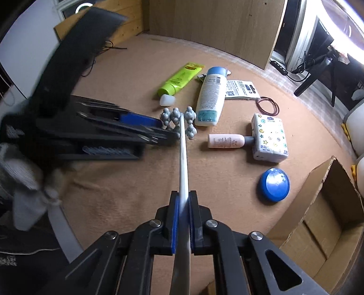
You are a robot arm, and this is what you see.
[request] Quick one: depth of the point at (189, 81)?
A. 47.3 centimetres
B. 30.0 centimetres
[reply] B
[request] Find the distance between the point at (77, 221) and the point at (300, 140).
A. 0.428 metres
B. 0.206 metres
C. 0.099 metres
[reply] A
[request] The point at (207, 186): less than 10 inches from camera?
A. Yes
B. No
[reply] A
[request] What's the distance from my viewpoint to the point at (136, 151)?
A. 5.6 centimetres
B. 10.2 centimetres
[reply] B
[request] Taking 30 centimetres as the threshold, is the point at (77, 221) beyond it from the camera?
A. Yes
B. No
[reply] B
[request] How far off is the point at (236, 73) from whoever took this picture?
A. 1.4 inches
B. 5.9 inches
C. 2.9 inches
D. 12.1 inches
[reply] D
